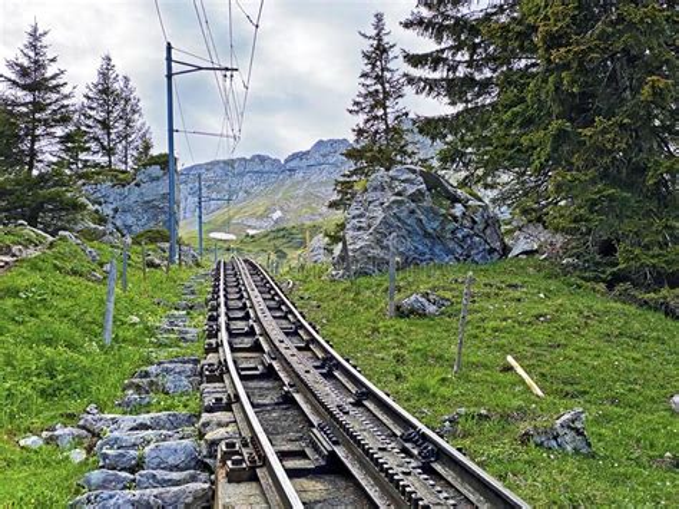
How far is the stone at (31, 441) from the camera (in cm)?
637.9
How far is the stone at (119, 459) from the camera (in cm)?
544.5
